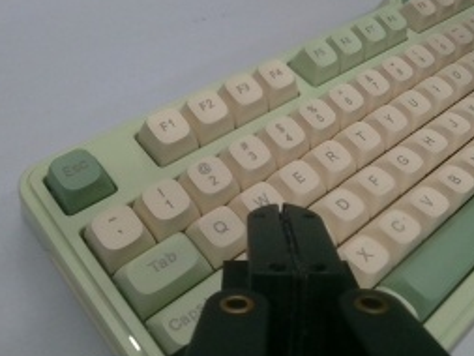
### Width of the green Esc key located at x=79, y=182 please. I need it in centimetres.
about 1.9 centimetres

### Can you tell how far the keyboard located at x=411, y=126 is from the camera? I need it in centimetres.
about 18.3 centimetres

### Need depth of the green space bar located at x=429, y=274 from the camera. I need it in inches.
about 5.5 inches

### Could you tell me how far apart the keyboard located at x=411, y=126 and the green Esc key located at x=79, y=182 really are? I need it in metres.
about 0.143 metres

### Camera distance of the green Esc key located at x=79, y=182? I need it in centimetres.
about 13.8 centimetres

